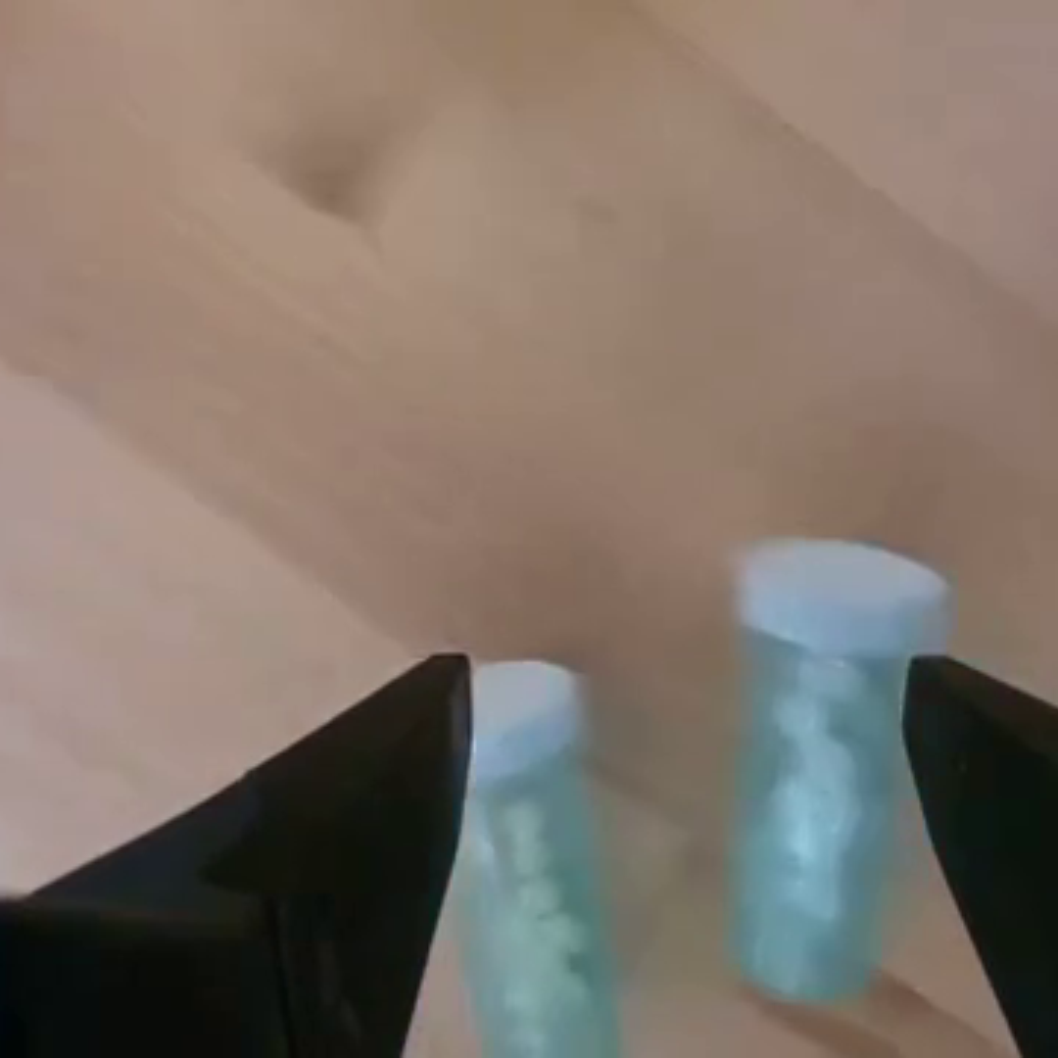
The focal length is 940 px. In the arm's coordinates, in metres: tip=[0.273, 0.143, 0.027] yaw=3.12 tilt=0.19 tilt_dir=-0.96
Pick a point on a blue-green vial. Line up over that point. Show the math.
Blue-green vial: pixel (841, 606)
Spot straight below the gripper: (706, 594)
Error right in the picture ≈ 0.020 m
Error up in the picture ≈ 0.000 m
Picture right, in the arm's axes = (cos(yaw), sin(yaw)) = (cos(3.12), sin(3.12)) = (-1.000, 0.022)
Picture up, in the arm's axes = (-sin(yaw), cos(yaw)) = (-0.022, -1.000)
Move = error right × picture right + error up × picture up = 0.020 × (-1.000, 0.022) + 0.000 × (-0.022, -1.000) = (-0.020, 0.000) m
New position = tip + move = (0.273, 0.143) + (-0.020, 0.000) = (0.253, 0.143) m
Length of the move = √((-0.020)² + 0.000²) = 0.02000 m
Lined up before moving (within 0.02 m)? 0.02000 ≥ 0.02, so no
